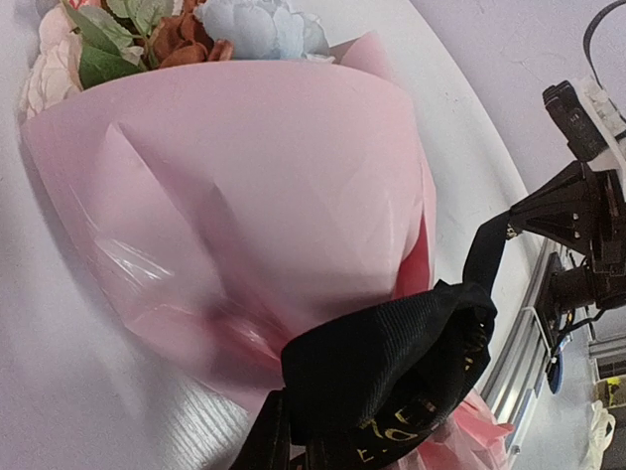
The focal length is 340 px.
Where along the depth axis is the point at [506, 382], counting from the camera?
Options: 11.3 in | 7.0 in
11.3 in
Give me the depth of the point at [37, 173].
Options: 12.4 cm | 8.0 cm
12.4 cm
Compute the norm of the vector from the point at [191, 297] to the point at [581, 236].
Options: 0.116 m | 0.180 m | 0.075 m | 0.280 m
0.280 m
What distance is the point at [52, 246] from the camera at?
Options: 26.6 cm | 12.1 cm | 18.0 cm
12.1 cm
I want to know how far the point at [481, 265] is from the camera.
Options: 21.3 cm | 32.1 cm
21.3 cm
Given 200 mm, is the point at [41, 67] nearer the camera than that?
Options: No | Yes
Yes
